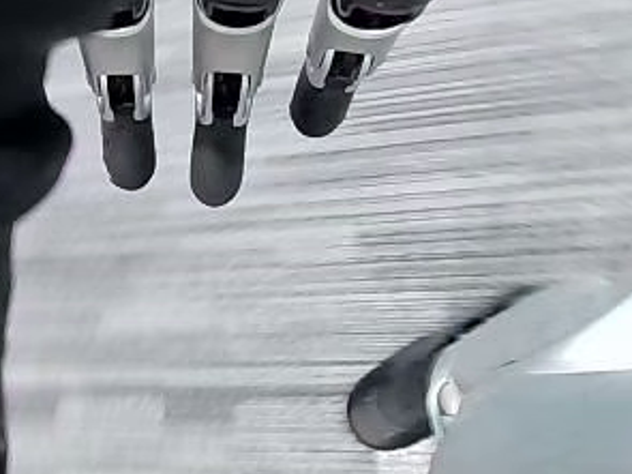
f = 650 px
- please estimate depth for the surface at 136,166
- 16.5cm.
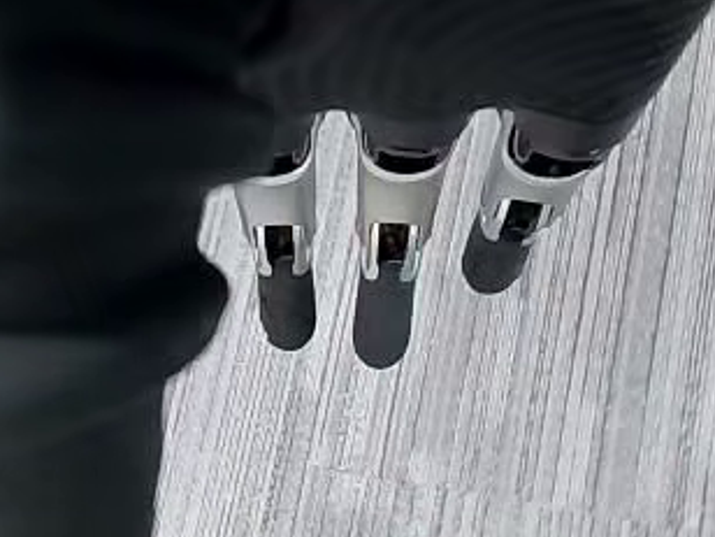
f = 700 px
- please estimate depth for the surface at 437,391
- 52.0cm.
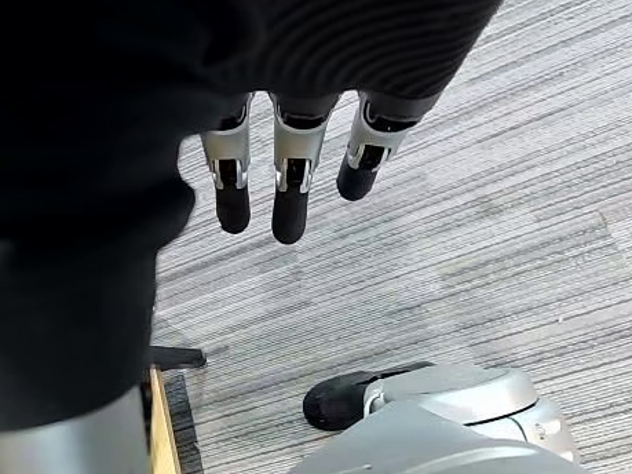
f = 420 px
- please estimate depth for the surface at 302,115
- 12.8cm.
